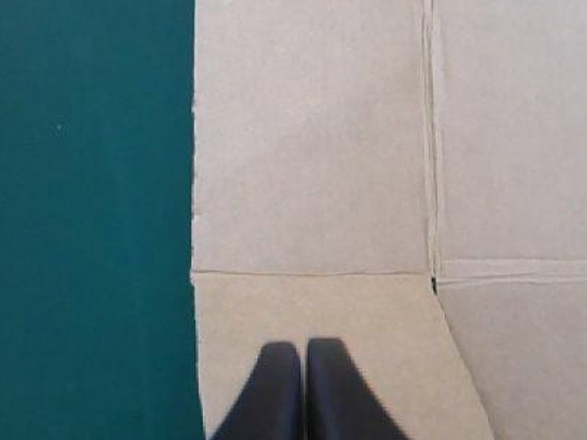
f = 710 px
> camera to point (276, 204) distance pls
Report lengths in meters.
0.307 m
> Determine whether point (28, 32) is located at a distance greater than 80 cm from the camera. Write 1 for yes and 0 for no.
0
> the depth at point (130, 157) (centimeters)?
35.1 cm
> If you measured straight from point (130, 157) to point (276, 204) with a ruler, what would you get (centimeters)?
8.9 cm
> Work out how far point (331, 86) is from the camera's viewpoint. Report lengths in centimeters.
31.1 cm
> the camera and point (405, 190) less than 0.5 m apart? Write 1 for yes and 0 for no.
1
